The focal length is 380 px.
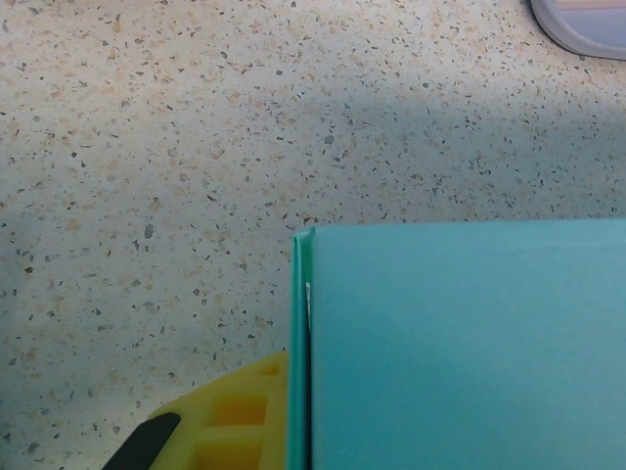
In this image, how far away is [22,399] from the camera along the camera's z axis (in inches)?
4.82

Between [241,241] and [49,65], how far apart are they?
0.344 feet

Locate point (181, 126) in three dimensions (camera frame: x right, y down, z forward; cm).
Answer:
(-5.5, -4.5, 15.7)

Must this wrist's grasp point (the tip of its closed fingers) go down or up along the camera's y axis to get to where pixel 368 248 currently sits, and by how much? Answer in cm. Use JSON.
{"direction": "up", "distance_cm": 3.2}

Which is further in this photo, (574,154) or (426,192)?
(574,154)

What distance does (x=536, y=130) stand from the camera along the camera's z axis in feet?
0.658

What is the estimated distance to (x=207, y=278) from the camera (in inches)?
5.70

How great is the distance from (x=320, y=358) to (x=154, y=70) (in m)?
0.156

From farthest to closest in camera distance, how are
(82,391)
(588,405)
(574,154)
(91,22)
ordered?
1. (574,154)
2. (91,22)
3. (82,391)
4. (588,405)

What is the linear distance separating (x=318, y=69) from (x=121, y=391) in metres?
0.156

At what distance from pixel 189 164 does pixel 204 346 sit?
7.1 centimetres

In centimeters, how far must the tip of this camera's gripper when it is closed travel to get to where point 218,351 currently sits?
5.9

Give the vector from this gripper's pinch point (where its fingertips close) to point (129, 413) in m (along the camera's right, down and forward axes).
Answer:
(-0.063, 0.026, 0.035)

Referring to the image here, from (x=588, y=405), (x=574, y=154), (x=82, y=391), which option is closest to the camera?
(x=588, y=405)

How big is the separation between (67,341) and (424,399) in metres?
0.129

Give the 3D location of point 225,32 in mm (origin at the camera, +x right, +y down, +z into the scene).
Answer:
(-40, -92, 173)

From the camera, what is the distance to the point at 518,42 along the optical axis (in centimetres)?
21.4

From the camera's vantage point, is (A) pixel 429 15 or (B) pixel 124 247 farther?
(A) pixel 429 15

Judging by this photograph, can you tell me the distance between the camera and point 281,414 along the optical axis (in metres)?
0.063

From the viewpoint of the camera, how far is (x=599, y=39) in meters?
0.224

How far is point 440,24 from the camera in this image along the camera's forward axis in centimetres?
20.4

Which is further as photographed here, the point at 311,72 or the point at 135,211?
the point at 311,72

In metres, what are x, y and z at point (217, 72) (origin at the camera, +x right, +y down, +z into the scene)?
(-0.042, -0.071, 0.167)

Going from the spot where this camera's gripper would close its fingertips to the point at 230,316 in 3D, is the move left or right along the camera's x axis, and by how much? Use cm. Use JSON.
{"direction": "left", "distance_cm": 3.2}

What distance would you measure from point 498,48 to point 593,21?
0.237ft

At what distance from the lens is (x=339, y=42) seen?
18.6cm

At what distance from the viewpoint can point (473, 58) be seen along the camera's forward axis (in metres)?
0.203
